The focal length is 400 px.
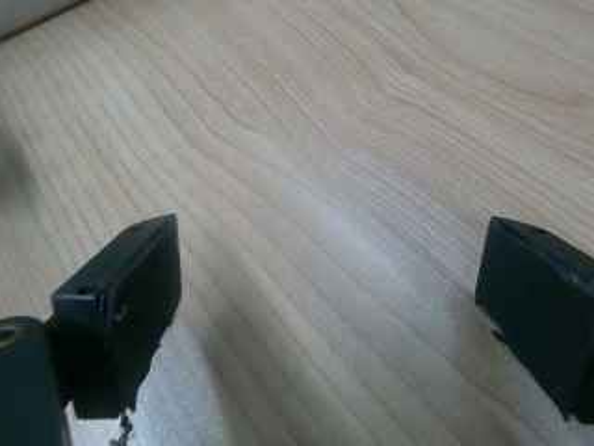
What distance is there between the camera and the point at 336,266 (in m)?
0.116

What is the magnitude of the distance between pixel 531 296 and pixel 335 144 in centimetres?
8.2

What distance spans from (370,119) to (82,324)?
116mm

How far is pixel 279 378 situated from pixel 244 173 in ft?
0.223

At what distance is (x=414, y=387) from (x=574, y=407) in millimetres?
35

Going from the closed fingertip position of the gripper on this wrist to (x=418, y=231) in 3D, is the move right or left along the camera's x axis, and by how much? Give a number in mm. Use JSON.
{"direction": "right", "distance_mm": 29}

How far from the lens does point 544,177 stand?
125mm

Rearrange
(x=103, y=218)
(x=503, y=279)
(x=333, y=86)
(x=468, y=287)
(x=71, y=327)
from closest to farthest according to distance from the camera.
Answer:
(x=71, y=327) → (x=503, y=279) → (x=468, y=287) → (x=103, y=218) → (x=333, y=86)

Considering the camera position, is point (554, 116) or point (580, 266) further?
point (554, 116)

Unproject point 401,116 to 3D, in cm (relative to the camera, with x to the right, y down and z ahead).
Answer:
(3.7, -3.8, 14.5)

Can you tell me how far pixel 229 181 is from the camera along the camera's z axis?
137 millimetres

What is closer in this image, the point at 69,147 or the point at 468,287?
the point at 468,287

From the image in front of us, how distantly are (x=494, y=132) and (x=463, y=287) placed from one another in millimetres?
59

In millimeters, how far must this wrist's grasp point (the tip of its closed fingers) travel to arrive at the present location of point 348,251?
10

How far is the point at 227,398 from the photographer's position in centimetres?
10.0

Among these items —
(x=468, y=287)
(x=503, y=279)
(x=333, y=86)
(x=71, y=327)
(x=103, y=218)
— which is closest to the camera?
(x=71, y=327)

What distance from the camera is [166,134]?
0.152 m

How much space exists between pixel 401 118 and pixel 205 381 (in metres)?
0.107

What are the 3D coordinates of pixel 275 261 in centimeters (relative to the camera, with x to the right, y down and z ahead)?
(-0.6, 1.1, 11.9)

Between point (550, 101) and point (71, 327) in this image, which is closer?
point (71, 327)

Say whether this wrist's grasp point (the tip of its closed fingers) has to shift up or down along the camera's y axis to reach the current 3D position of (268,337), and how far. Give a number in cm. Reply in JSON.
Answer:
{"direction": "down", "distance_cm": 2.2}

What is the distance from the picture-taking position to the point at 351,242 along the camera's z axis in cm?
12.0

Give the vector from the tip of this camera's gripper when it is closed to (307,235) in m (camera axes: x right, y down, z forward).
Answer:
(-0.003, -0.005, 0.010)

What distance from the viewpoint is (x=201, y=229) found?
127 mm

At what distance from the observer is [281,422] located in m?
0.096

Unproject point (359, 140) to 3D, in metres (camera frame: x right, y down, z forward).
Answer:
(0.022, -0.029, 0.141)

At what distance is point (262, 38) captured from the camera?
17.8 cm
